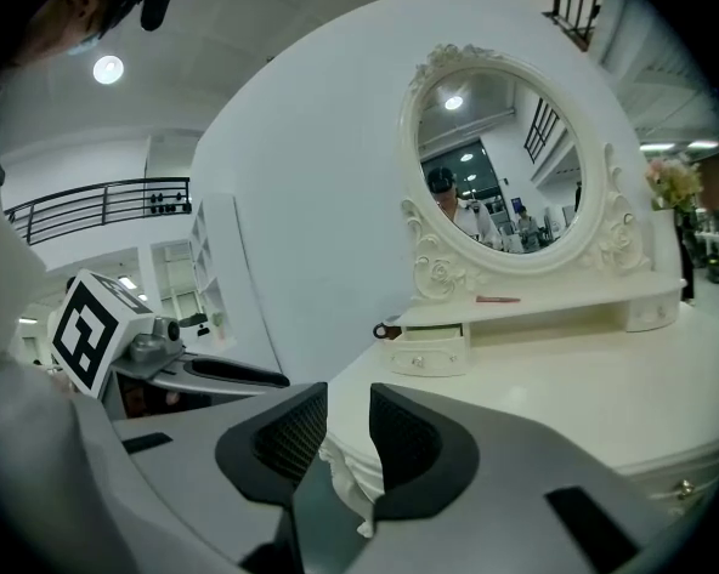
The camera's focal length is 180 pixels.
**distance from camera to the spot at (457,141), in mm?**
416 millimetres.

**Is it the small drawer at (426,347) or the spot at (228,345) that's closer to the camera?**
The small drawer at (426,347).

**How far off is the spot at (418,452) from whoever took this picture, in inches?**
2.4 inches.

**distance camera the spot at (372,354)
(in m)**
0.531 metres.

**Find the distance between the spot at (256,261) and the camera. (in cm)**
112.9 centimetres.

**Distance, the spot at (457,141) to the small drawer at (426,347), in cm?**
56.1 centimetres.

